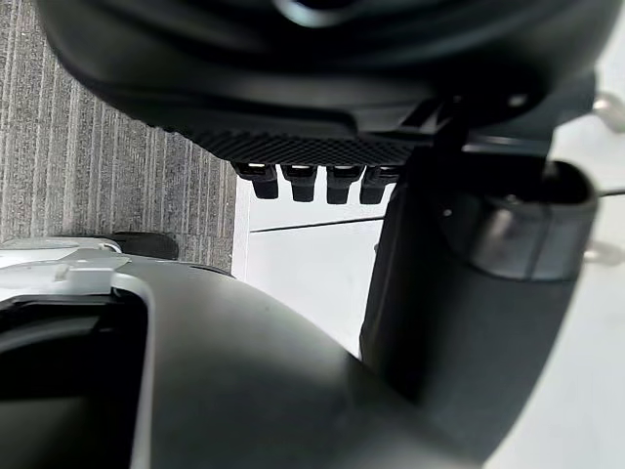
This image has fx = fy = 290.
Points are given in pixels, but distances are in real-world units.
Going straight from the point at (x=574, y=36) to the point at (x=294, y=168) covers 11.7 cm.
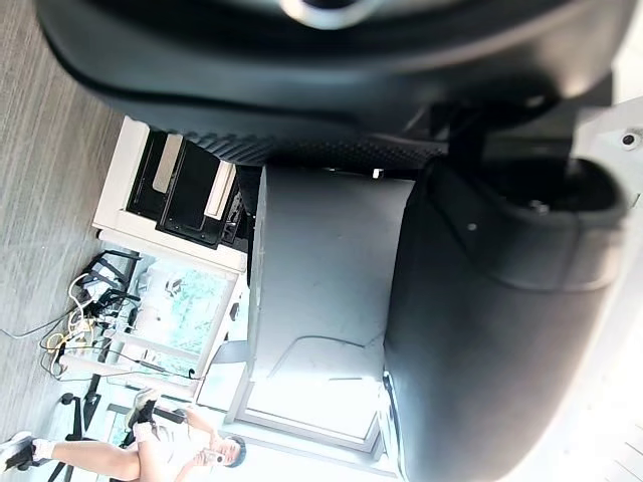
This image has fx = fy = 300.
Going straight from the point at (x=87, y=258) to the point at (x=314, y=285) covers 179.6 cm.
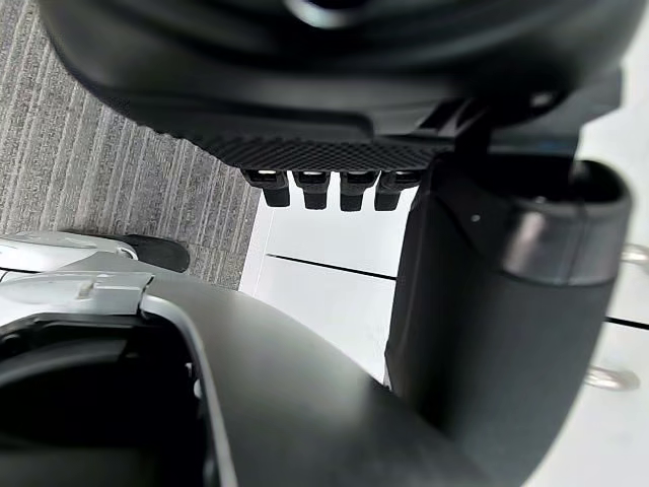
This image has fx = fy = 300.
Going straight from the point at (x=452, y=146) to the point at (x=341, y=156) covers 3.0 cm.
